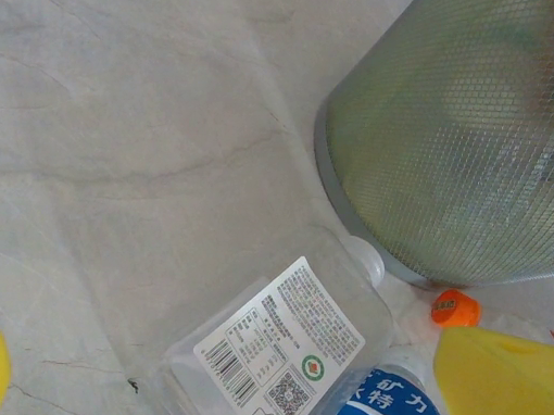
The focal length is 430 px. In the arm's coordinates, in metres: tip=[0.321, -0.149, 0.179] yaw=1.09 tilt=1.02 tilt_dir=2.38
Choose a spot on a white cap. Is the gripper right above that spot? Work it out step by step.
White cap: pixel (362, 252)
Where the gripper would land: (94, 391)
Error right in the image ≈ 0.148 m
Error up in the image ≈ 0.081 m
Image right, in the arm's axes = (cos(yaw), sin(yaw)) = (cos(1.09), sin(1.09)) = (0.462, 0.887)
Image up, in the arm's axes = (-sin(yaw), cos(yaw)) = (-0.887, 0.462)
Move = error right * image right + error up * image up = 0.148 * (0.462, 0.887) + 0.081 * (-0.887, 0.462) = (-0.003, 0.169) m
Target = tip + move = (0.321, -0.149) + (-0.003, 0.169) = (0.318, 0.020) m
Length of the move = sqrt((-0.003)^2 + 0.169^2) = 0.169 m
Lined up (within 0.02 m)? 0.169 >= 0.02, so no
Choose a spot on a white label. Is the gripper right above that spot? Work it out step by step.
White label: pixel (275, 356)
Where the gripper would land: (94, 391)
Error right in the image ≈ 0.079 m
Error up in the image ≈ 0.015 m
Image right, in the arm's axes = (cos(yaw), sin(yaw)) = (cos(1.09), sin(1.09)) = (0.462, 0.887)
Image up, in the arm's axes = (-sin(yaw), cos(yaw)) = (-0.887, 0.462)
Move = error right * image right + error up * image up = 0.079 * (0.462, 0.887) + 0.015 * (-0.887, 0.462) = (0.023, 0.077) m
Target = tip + move = (0.321, -0.149) + (0.023, 0.077) = (0.344, -0.072) m
Length of the move = sqrt(0.023^2 + 0.077^2) = 0.080 m
Lined up (within 0.02 m)? 0.080 >= 0.02, so no
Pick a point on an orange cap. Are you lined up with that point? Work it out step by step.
Orange cap: pixel (454, 310)
Where the gripper would land: (94, 391)
Error right in the image ≈ 0.244 m
Error up in the image ≈ 0.056 m
Image right, in the arm's axes = (cos(yaw), sin(yaw)) = (cos(1.09), sin(1.09)) = (0.462, 0.887)
Image up, in the arm's axes = (-sin(yaw), cos(yaw)) = (-0.887, 0.462)
Move = error right * image right + error up * image up = 0.244 * (0.462, 0.887) + 0.056 * (-0.887, 0.462) = (0.063, 0.242) m
Target = tip + move = (0.321, -0.149) + (0.063, 0.242) = (0.384, 0.093) m
Length of the move = sqrt(0.063^2 + 0.242^2) = 0.250 m
Lined up (within 0.02 m)? 0.250 >= 0.02, so no
